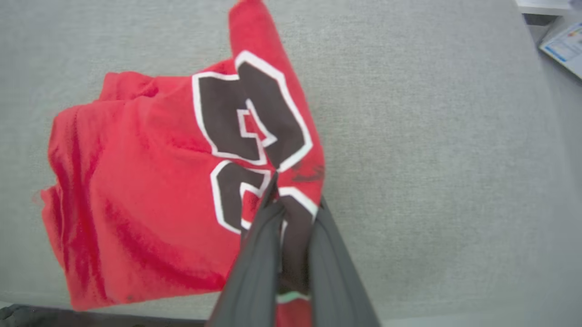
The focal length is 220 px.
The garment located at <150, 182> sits 142 millimetres from the camera.
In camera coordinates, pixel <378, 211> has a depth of 180 millimetres.
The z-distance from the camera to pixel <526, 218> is 179 millimetres.
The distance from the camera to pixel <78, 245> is 154 millimetres.
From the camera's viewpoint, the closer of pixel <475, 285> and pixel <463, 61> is pixel <475, 285>.
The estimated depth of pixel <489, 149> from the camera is 187 millimetres.
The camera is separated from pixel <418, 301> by 172 millimetres.
